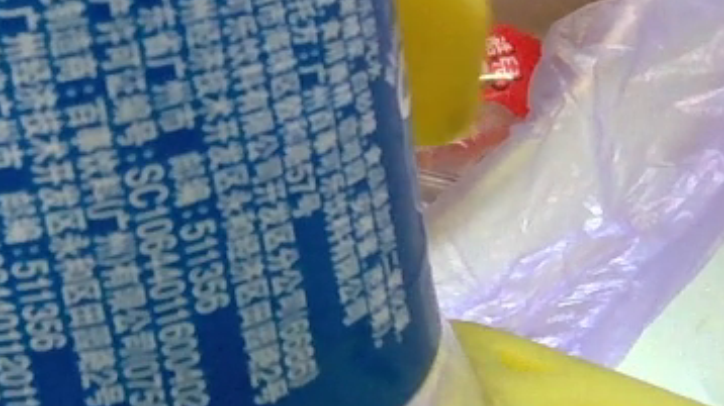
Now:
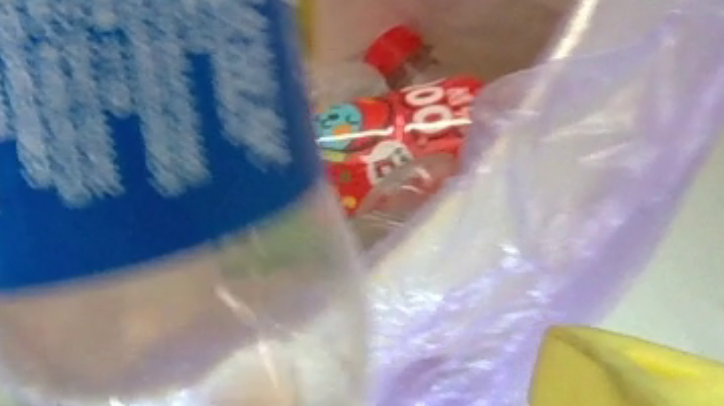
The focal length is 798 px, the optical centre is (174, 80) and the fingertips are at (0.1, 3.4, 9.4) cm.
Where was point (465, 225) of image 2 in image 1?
[538, 179]
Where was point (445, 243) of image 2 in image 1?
[513, 201]
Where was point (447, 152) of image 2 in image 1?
[497, 103]
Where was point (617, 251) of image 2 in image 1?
[716, 211]
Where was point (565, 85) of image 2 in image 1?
[659, 16]
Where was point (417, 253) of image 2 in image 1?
[477, 214]
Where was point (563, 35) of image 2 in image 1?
out of view
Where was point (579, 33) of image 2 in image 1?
out of view
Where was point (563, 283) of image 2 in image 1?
[653, 249]
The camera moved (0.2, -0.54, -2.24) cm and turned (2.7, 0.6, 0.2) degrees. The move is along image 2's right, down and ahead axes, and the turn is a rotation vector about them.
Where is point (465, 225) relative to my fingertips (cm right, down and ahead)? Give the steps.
In image 1: (538, 179)
Lens distortion: small
With the camera's turn undone = (538, 179) rotated by (-2.7, -0.6, -0.2) degrees = (531, 216)
Parallax in x = 531 − 465 = 66 px
Pixels from centre = 531 − 174 = 357 px
Depth = (focal length × move right − pixels from centre × move ahead) / parallax = (798 × 0.2 − 357 × (-2.24)) / 66 = (159.6 − (-799.68)) / 66 = 959.28 / 66 = 14.5 cm
Right of the camera = (x − centre x) × depth / focal length = (465 − 174) × 14.5 / 798 = 5.3 cm
Down from the camera = (y − centre y) × depth / focal length = (225 − 80) × 14.5 / 798 = 2.6 cm
From the fingertips = (right, down, depth) − fingertips = (5.3, 2.6, 14.5) − (0.1, 3.4, 9.4) = (5.2, -0.8, 5.1) cm
Between the fingers? no
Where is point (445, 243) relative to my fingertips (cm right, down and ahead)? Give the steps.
In image 1: (513, 201)
Lens distortion: small
With the camera's turn undone = (513, 201) rotated by (-2.7, -0.6, -0.2) degrees = (506, 238)
Parallax in x = 506 − 445 = 61 px
Pixels from centre = 506 − 174 = 332 px
Depth = (focal length × move right − pixels from centre × move ahead) / parallax = (798 × 0.2 − 332 × (-2.24)) / 61 = (159.6 − (-743.68)) / 61 = 903.28 / 61 = 14.8 cm
Right of the camera = (x − centre x) × depth / focal length = (445 − 174) × 14.8 / 798 = 5.0 cm
Down from the camera = (y − centre y) × depth / focal length = (243 − 80) × 14.8 / 798 = 3.0 cm
From the fingertips = (right, down, depth) − fingertips = (5.0, 3.0, 14.8) − (0.1, 3.4, 9.4) = (4.9, -0.4, 5.4) cm
Between the fingers? no
